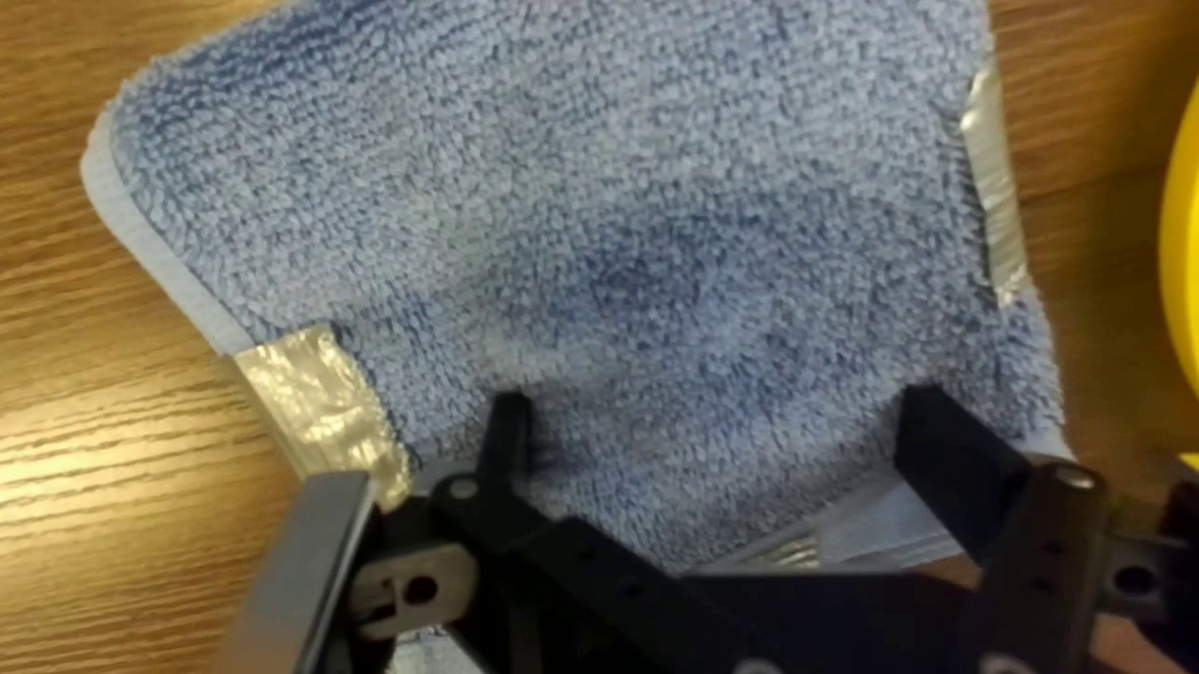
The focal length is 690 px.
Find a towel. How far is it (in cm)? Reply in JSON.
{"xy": [614, 207], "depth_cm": 14.4}
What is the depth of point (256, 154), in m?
0.140
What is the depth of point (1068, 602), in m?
0.081
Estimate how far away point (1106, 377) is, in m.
0.169
